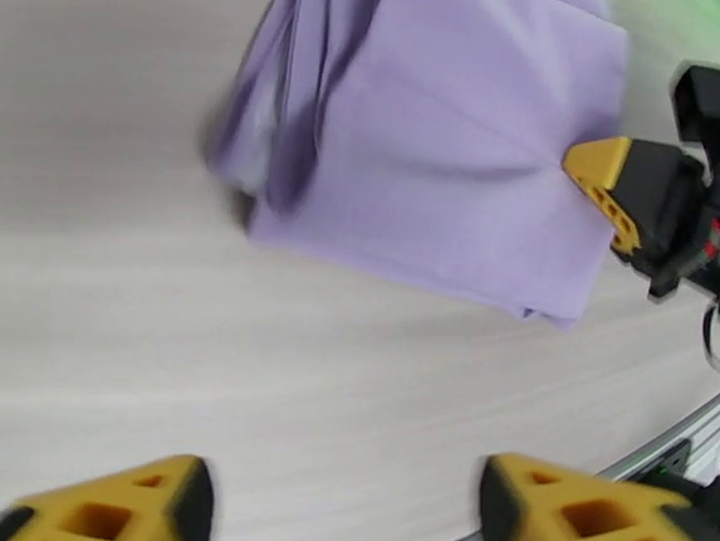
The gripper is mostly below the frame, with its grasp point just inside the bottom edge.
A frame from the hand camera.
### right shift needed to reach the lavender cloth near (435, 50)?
Yes.

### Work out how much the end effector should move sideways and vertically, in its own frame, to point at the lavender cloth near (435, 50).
Right: 5.2 centimeters, up: 5.1 centimeters.

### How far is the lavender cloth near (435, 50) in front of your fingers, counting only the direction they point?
Approx. 20.6 centimeters.

